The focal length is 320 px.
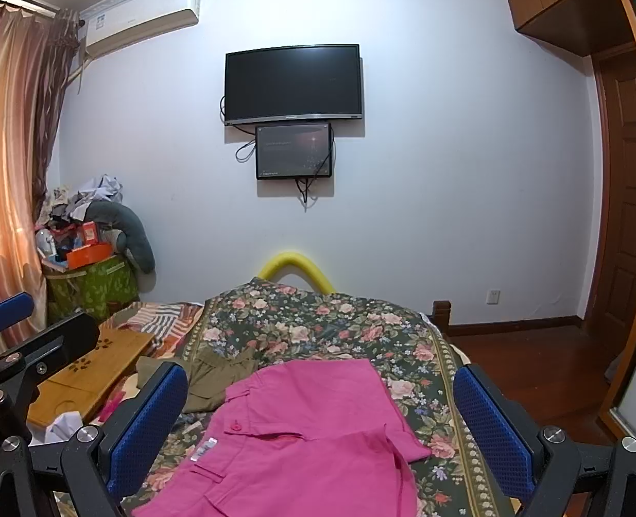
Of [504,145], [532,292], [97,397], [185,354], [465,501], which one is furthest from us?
[532,292]

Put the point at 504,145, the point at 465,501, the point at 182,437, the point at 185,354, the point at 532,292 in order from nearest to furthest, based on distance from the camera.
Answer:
the point at 465,501 → the point at 182,437 → the point at 185,354 → the point at 504,145 → the point at 532,292

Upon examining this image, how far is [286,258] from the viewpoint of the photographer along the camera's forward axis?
1748mm

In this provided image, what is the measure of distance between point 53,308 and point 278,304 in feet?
4.905

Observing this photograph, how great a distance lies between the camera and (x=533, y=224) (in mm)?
1678

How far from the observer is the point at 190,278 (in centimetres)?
182.6

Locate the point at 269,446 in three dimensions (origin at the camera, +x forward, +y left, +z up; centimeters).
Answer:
(42.5, 7.5, -28.8)

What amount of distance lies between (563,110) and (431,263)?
1452 mm

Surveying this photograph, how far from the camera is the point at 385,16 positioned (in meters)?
1.419

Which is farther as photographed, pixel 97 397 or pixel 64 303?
pixel 64 303

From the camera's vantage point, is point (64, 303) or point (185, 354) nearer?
point (185, 354)

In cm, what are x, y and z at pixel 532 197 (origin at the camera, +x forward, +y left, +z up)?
(163.8, -133.3, 40.0)

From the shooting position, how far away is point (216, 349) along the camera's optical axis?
818 mm

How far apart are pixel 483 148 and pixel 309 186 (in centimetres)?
103.7

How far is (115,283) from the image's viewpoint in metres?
1.550

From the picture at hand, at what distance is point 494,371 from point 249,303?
1367mm

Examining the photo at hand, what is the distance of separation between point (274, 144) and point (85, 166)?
1.359 metres

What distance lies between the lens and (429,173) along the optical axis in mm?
1641

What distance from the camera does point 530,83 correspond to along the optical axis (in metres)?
1.458

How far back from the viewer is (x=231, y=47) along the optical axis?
1.501m

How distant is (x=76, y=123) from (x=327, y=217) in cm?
190.0

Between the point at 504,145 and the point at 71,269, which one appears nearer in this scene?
the point at 71,269

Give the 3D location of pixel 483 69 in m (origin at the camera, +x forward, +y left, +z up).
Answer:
(1.468, -0.977, 1.146)
